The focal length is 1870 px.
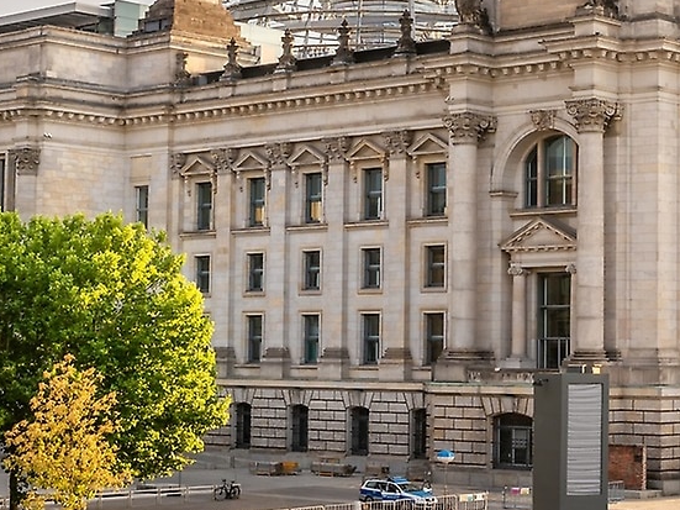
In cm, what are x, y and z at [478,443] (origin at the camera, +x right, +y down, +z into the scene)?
(555, 758, 7512)

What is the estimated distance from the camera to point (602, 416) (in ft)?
180

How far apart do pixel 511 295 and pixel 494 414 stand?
5385mm

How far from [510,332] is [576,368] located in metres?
6.29

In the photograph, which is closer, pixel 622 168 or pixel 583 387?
pixel 583 387

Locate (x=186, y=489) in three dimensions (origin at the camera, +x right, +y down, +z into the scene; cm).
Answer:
(-585, 905, 7339)

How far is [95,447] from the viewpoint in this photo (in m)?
55.3

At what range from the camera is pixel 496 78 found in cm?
7752

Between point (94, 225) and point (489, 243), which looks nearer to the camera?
point (94, 225)

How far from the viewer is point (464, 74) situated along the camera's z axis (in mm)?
77026

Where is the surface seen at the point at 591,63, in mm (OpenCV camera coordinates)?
(9822, -7482, 72536)

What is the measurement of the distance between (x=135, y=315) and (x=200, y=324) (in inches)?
102

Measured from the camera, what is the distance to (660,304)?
235ft

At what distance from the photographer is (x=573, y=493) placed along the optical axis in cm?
5301

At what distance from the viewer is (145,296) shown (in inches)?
2443

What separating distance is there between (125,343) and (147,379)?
4.71 ft

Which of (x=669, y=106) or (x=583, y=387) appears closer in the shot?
(x=583, y=387)

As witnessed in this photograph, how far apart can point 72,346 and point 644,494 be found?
2294 cm

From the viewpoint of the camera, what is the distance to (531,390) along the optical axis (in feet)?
243

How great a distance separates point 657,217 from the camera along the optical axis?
72.1m

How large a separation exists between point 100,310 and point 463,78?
22293mm
